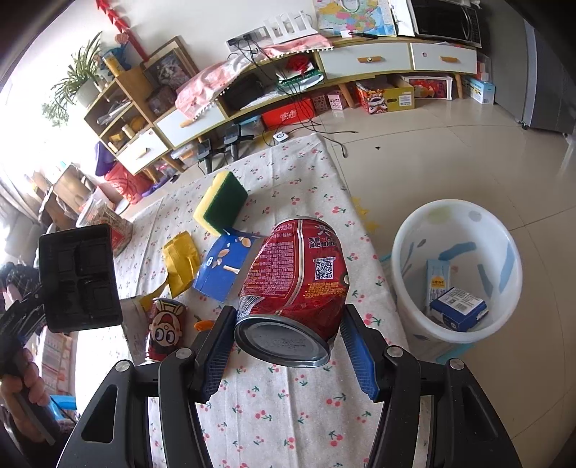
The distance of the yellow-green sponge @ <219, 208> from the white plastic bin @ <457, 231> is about 36 cm.
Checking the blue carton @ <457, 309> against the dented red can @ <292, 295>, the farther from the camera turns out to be the blue carton.
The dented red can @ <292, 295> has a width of 5 cm.
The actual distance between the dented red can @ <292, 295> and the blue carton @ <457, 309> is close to 28 cm.
